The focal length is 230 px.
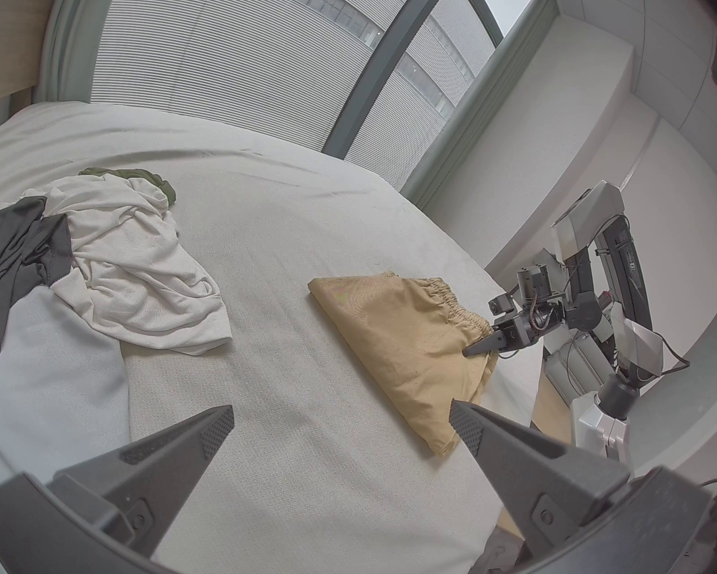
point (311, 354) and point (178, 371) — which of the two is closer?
point (178, 371)

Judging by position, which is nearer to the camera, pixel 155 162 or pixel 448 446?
pixel 448 446

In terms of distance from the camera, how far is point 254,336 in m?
0.22

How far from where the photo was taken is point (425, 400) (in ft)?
0.76

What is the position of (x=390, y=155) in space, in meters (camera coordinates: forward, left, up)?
(1.515, -0.241, 0.935)

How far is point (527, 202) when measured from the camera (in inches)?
60.58

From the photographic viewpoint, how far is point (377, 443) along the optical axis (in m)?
0.20

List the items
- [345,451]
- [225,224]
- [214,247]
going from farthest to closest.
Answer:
[225,224]
[214,247]
[345,451]

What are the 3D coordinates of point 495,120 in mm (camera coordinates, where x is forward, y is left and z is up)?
(1535, -1172, 1379)

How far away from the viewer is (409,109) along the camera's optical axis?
4.259ft

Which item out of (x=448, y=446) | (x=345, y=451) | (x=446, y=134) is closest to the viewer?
(x=345, y=451)

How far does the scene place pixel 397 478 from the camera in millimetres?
180

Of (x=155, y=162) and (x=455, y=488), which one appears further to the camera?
(x=155, y=162)

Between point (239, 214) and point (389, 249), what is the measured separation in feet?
1.16

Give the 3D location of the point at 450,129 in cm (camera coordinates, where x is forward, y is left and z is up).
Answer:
(146.4, -70.4, 116.5)

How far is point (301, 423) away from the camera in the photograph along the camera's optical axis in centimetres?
18.0

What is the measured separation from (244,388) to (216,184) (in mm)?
390

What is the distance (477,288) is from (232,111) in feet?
4.37

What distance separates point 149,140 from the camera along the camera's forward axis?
1.180ft

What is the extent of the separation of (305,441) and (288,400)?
1.58 inches

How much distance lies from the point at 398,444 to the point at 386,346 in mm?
107

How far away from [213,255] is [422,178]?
177.4 cm

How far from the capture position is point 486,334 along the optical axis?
14.13 inches
